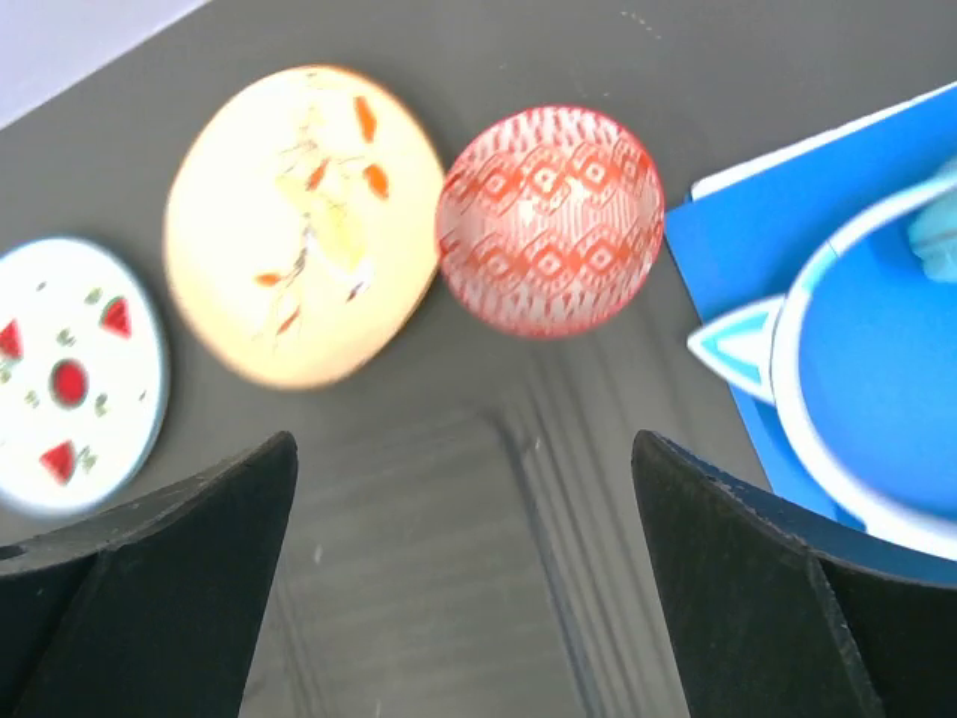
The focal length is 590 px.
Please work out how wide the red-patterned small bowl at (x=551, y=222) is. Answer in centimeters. About 11.7 cm
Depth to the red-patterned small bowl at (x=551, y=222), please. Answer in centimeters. About 34.4 cm
